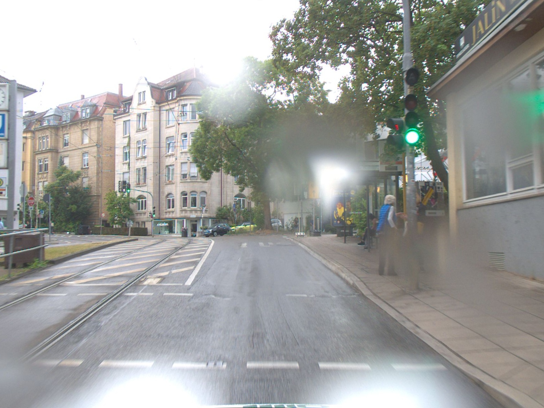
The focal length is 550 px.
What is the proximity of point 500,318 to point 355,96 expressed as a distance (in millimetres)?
10214

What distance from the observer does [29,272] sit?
1322 cm

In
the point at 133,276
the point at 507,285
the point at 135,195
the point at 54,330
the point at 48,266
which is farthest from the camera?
the point at 135,195

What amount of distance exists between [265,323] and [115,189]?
73.1m

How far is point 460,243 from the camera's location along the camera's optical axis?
13.5 metres

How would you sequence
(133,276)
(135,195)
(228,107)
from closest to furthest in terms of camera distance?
1. (133,276)
2. (228,107)
3. (135,195)

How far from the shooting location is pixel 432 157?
17584mm

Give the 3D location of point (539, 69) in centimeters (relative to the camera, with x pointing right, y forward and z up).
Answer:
(484, 1005, 231)

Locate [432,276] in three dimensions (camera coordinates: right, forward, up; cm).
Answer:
(324, 1121, -140)

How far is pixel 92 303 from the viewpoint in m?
9.10

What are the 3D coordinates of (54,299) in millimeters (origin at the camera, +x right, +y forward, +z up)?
(-3865, 9645, -1608)

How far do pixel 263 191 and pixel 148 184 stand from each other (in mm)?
31224

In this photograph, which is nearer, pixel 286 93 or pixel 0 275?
pixel 0 275

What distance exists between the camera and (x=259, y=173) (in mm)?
49579

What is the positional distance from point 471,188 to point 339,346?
27.3 feet

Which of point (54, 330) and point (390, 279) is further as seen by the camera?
point (390, 279)

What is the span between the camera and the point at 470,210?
12.9 metres

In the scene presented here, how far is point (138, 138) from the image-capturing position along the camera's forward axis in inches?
3043

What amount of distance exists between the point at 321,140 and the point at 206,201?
2031 centimetres

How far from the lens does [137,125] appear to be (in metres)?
77.5

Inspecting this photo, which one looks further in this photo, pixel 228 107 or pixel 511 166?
pixel 228 107

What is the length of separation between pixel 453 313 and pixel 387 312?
98cm

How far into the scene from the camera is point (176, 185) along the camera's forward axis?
240 ft
